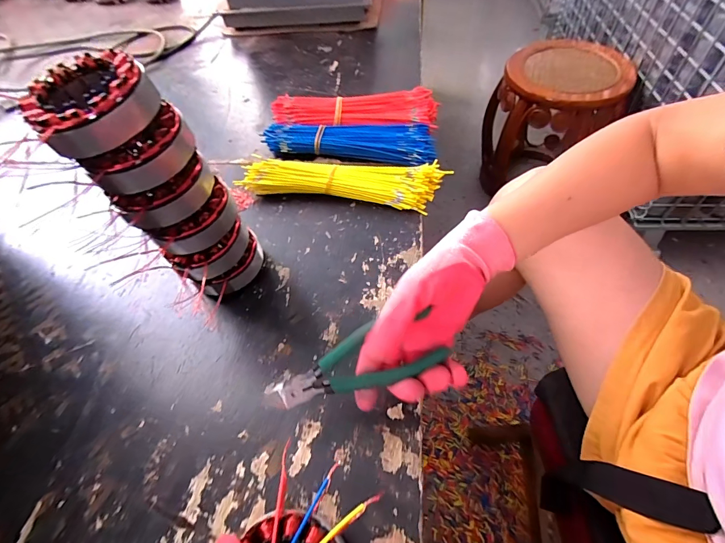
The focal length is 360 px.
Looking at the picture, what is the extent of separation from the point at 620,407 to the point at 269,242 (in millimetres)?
444

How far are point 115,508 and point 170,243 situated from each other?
9.16 inches

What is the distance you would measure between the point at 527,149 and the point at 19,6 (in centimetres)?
159.8

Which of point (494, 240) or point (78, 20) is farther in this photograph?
point (78, 20)

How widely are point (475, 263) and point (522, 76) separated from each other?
0.876m

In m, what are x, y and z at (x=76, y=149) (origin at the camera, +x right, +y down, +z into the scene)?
(-0.201, -0.086, 0.256)

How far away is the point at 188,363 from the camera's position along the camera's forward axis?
379 mm

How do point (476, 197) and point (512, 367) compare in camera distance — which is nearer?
point (512, 367)

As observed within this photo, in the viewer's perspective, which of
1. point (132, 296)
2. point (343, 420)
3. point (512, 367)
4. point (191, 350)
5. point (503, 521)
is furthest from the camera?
point (512, 367)

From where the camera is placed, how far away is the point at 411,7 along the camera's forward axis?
822 millimetres

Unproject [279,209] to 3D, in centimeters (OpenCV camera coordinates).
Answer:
(-11.4, -8.5, 49.5)

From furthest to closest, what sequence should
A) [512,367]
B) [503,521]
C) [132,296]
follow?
[512,367], [503,521], [132,296]

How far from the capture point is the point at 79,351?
0.401 m

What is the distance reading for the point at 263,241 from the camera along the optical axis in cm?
46.6

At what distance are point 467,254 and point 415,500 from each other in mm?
200

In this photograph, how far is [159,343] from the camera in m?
0.394

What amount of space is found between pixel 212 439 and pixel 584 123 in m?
1.065

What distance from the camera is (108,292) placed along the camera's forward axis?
0.441 metres

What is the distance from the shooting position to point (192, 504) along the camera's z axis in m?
0.305

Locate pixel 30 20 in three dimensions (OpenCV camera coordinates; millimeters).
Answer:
(-887, -670, 967)

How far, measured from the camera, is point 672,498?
289 millimetres

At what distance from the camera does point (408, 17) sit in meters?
0.800

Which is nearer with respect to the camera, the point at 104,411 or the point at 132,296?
the point at 104,411
